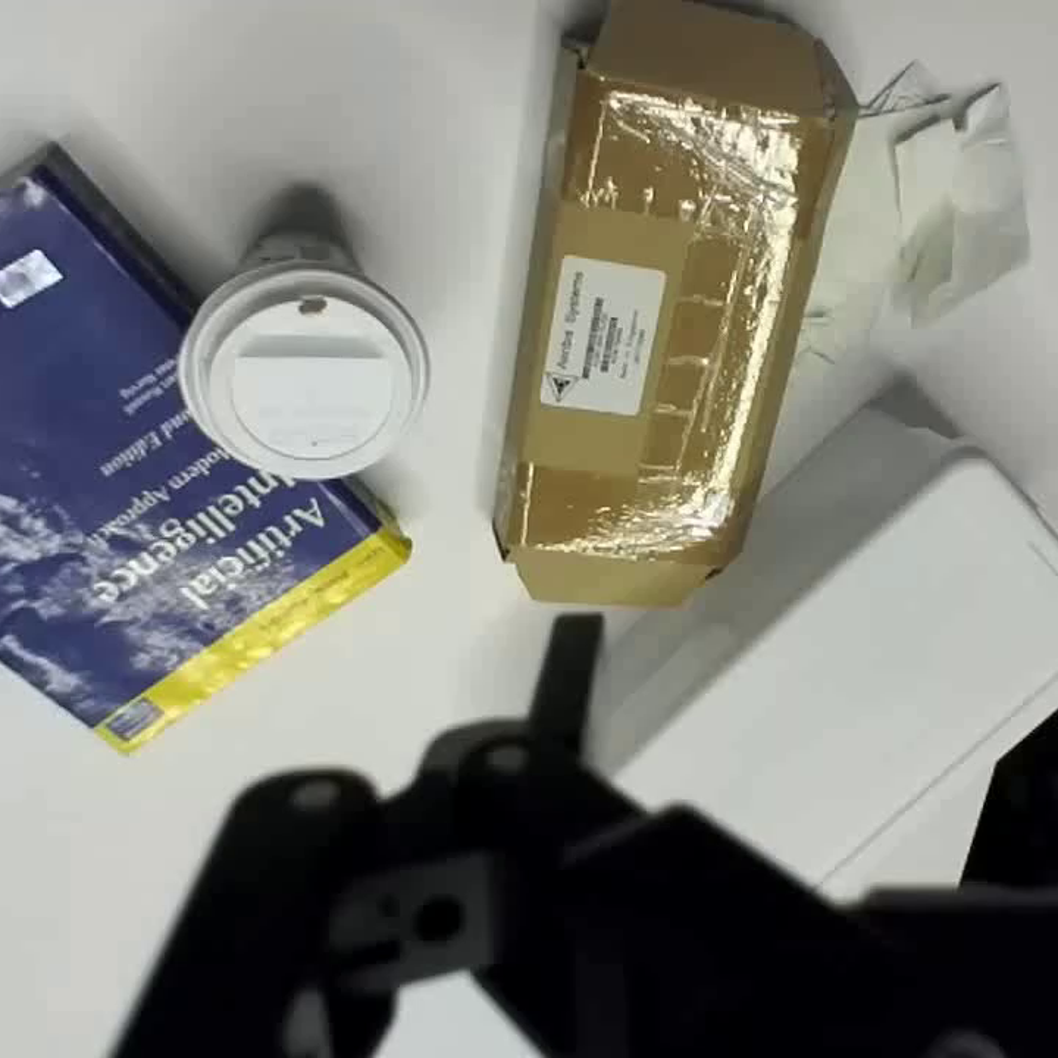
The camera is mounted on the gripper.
Moving rightward in the image from the book, is the gripper heading toward or away from the cup? Toward
After a 180-degree roll of the camera about its lens axis, is the cup pictured to the left or right of the book? Left
